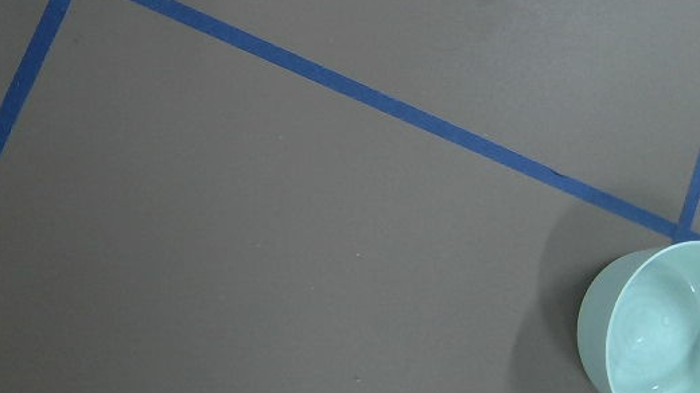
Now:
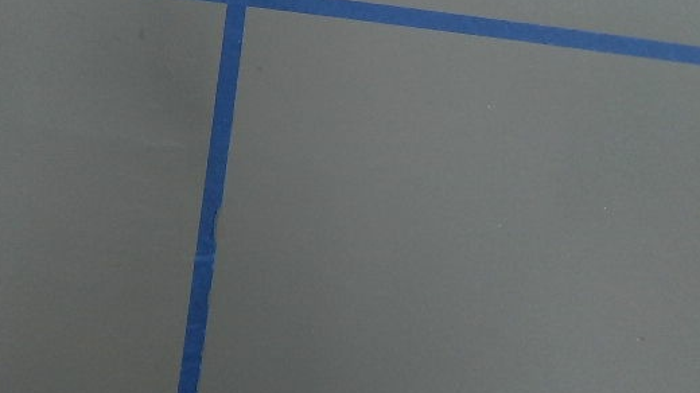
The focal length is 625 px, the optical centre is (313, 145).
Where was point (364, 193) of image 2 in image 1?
[142, 183]
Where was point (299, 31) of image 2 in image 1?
[124, 17]
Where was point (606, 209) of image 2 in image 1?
[359, 256]
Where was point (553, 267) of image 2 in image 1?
[298, 295]
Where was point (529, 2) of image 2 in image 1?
[345, 54]
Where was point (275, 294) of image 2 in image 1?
[27, 254]
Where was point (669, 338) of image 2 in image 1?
[382, 385]
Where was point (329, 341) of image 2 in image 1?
[66, 311]
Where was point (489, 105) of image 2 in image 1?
[282, 135]
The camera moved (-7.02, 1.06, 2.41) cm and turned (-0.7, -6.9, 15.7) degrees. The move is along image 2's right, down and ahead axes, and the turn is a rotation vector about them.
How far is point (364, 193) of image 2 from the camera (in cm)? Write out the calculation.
In image 1: (142, 183)
Lens distortion: small
With the camera's turn undone = (142, 183) rotated by (0.7, 6.9, -15.7) degrees = (235, 208)
Shift in x = 235 - 364 = -129 px
Pixels from centre = 235 - 313 = -78 px
Depth = (focal length · move right - pixels from centre · move ahead) / shift = (625 · (-7.02) - (-78) · 2.41) / (-129) = (-4387.5 - (-187.98)) / (-129) = -4199.52 / (-129) = 32.6 cm
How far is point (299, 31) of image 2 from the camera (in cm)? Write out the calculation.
In image 1: (124, 17)
Lens distortion: small
With the camera's turn undone = (124, 17) rotated by (0.7, 6.9, -15.7) degrees = (175, 58)
Shift in x = 175 - 299 = -124 px
Pixels from centre = 175 - 313 = -138 px
Depth = (focal length · move right - pixels from centre · move ahead) / shift = (625 · (-7.02) - (-138) · 2.41) / (-124) = (-4387.5 - (-332.58)) / (-124) = -4054.92 / (-124) = 32.7 cm
